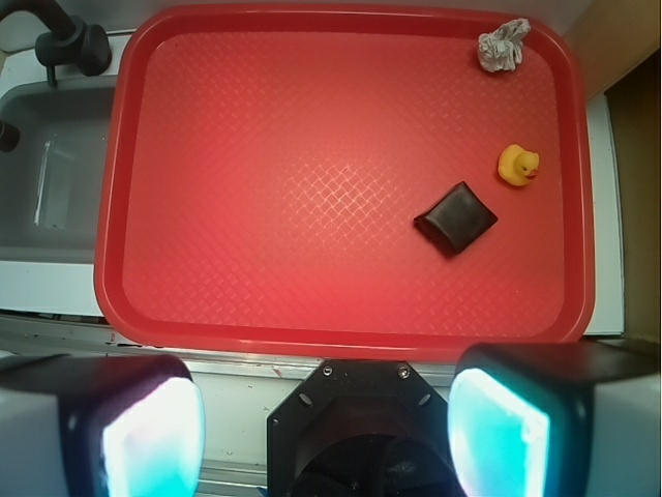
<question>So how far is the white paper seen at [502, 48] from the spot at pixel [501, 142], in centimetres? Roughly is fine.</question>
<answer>Approximately 8 centimetres</answer>
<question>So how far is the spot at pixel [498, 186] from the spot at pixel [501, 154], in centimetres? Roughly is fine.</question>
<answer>Approximately 3 centimetres</answer>
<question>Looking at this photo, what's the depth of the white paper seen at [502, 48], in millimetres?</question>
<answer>Approximately 282 millimetres</answer>
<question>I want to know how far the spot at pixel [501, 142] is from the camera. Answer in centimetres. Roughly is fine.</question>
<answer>Approximately 30 centimetres</answer>
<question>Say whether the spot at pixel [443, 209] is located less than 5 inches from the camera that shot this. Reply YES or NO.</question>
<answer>NO</answer>
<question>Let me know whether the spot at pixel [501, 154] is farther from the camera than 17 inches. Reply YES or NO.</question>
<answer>NO</answer>
